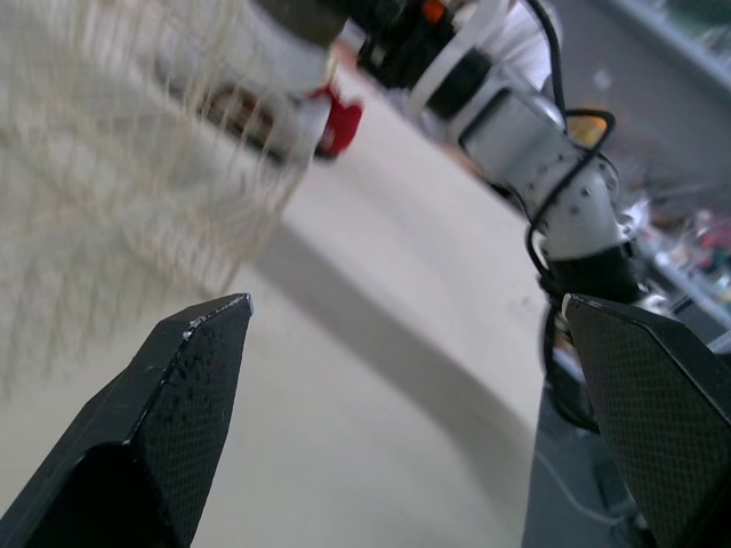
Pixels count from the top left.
I'd like the distance from the camera to the spot at pixel x=408, y=441. In inches, please.
9.7 inches from the camera.

Is the spot at pixel x=512, y=392 or is the spot at pixel x=210, y=171 the farther one from the camera?
The spot at pixel x=512, y=392 is farther.

Is the spot at pixel x=417, y=449 less than 5 inches away from where the picture was taken? Answer yes or no.
no

Estimate depth: the spot at pixel x=6, y=162. In inches, please.
Estimated at 8.3 inches.

Please estimate how far the spot at pixel x=10, y=170 lies from the spot at pixel x=408, y=441. In inches, please.
Close to 9.4 inches.

Report the point-to-point distance between the spot at pixel x=417, y=449 and the spot at pixel x=493, y=437. In inches, please.
Looks like 2.9 inches.

What depth would a depth sensor at the camera report for the spot at pixel x=10, y=170, in inches?
Close to 8.3 inches.

Estimate how far from the lens the spot at pixel x=493, y=437 is. In inches, please.
11.5 inches.

